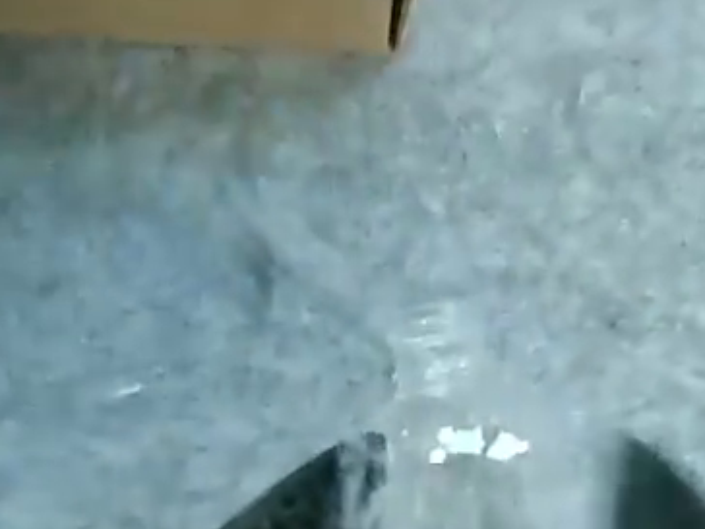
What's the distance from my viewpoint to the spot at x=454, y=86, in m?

0.200

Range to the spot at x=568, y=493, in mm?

180

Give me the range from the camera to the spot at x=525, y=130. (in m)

0.197

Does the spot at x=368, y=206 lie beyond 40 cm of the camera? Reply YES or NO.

NO.

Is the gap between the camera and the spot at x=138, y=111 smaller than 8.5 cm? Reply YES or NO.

NO.

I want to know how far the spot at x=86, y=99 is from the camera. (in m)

0.199

